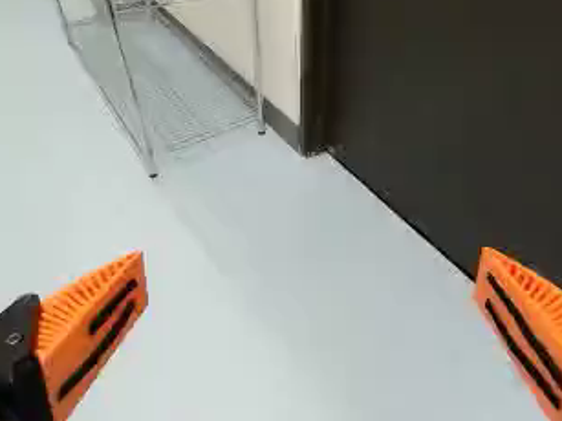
Depth to point 420,161, please. 1062 millimetres
If I'm looking through this camera, how far away is point 405,237? 1188 millimetres
What depth does the camera see point 445,94 at? 897 millimetres
What is the depth value of point 94,350? 160 millimetres
Depth-wise, how much farther is point 196,85 than point 99,207? 406 millimetres
Let me know the depth of point 359,312. 1047 millimetres
